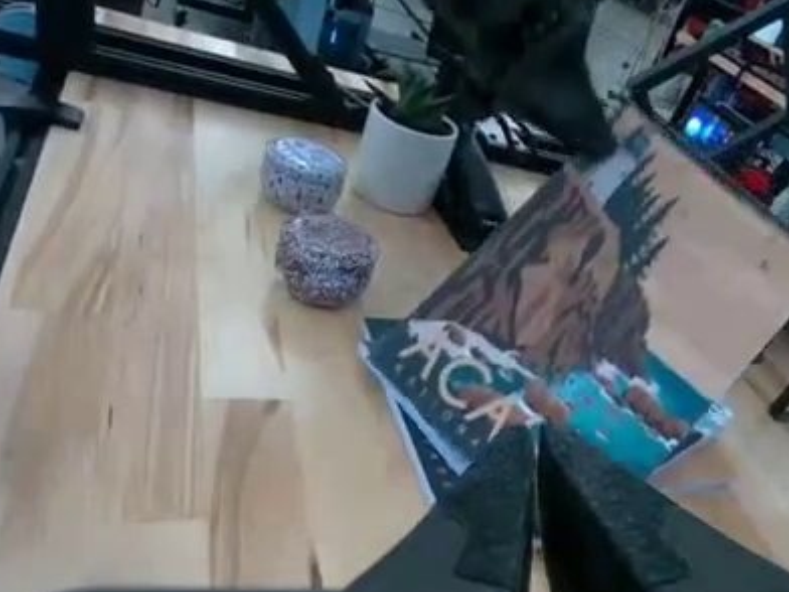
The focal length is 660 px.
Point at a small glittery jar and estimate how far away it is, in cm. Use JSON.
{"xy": [329, 250], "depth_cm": 39.8}
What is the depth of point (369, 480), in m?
0.320
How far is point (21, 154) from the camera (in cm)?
43.0
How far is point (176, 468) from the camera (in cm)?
28.7
